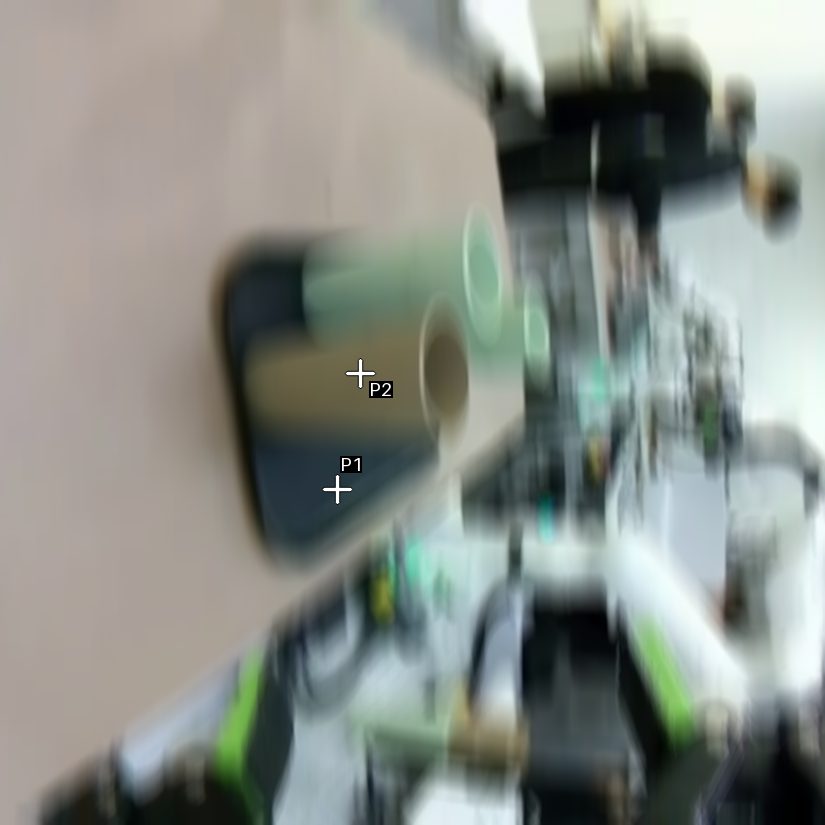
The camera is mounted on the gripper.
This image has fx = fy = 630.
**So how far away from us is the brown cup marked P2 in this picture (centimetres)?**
approx. 40.8 centimetres

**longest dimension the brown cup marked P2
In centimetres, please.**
approx. 16.6 centimetres

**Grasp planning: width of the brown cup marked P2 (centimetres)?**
approx. 7.2 centimetres

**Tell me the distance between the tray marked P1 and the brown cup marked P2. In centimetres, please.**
approx. 20.3 centimetres

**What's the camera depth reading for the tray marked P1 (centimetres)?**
approx. 58.4 centimetres

